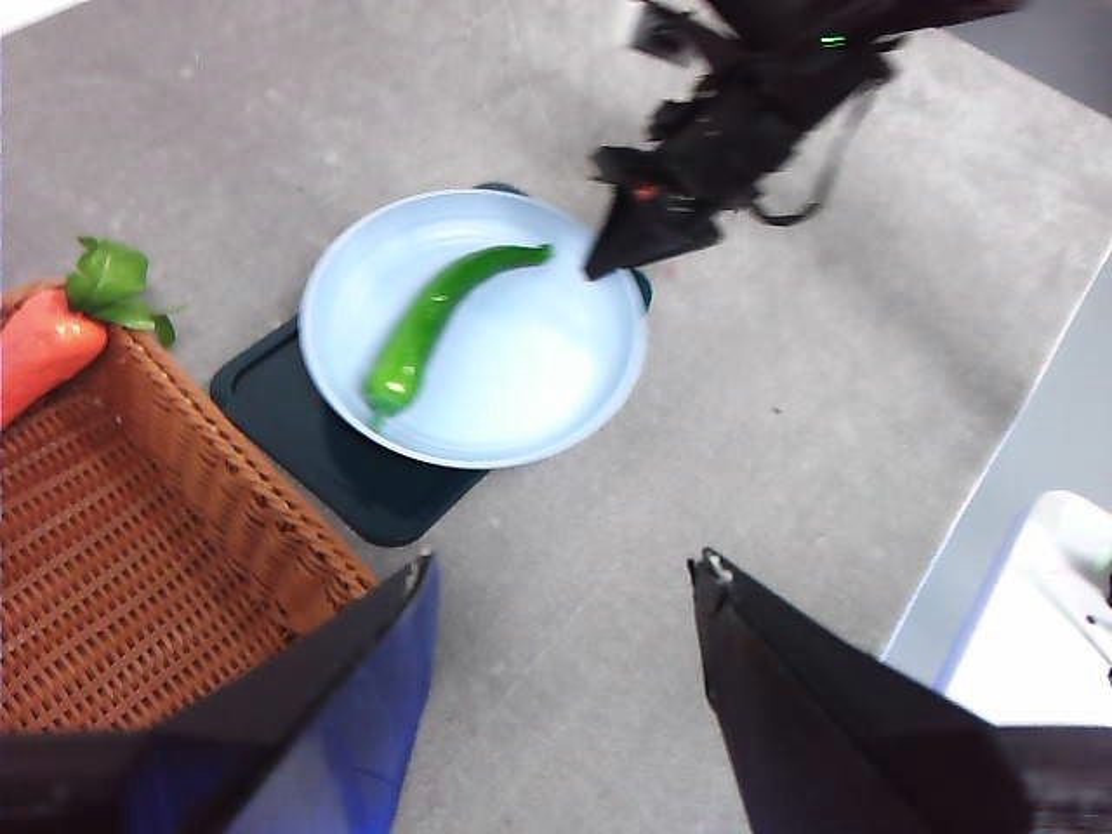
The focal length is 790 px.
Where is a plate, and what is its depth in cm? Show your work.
Pixel: (539, 355)
Endpoints: (299, 329), (645, 329)
Apparent size = 645 - 299 = 346 px
Physical size: about 21.1 cm
Distance from the camera = focal length * physical size / apparent size = 790 * 21.1 / 346 = 48.2 cm
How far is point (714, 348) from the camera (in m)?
0.545
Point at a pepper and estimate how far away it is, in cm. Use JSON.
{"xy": [391, 383], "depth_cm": 45.7}
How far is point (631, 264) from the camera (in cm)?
45.7
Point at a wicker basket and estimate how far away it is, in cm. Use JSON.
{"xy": [167, 560], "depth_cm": 40.7}
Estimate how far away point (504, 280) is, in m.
0.543
